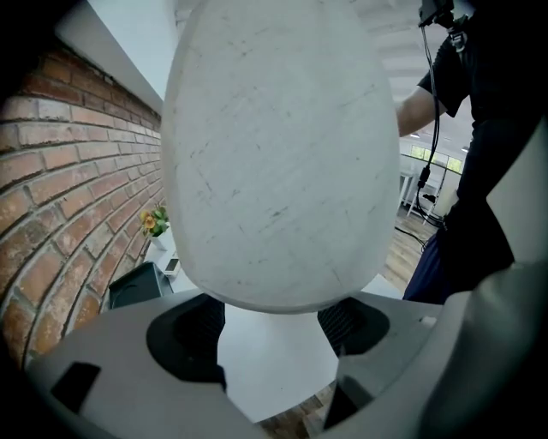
Prompt: What distance is the spot at pixel (294, 339) from the camera at? Report lengths in millimeters.
Response: 177 mm

Prompt: What distance is the spot at pixel (313, 318) from the camera at? Report lengths in millimeters.
Response: 205 mm

Prompt: What distance is the spot at pixel (175, 275) from the camera at? Report lengths in millimeters.
Response: 290 mm

Prompt: What distance is the spot at pixel (218, 314) from the camera at? Report lengths in millimeters.
Response: 72 mm

Prompt: What distance is the spot at pixel (291, 334) from the camera at? Report lengths in millimeters.
Response: 184 mm

Prompt: What distance is the spot at pixel (188, 311) from the camera at? Report lengths in millimeters.
Response: 46 mm

Prompt: What is the depth value of the spot at pixel (261, 335)? Report lengths in millimeters.
Response: 186 mm

Prompt: Can you measure the spot at pixel (261, 335) to the spot at pixel (218, 314)? Report lengths in millimeters.
Response: 180 mm

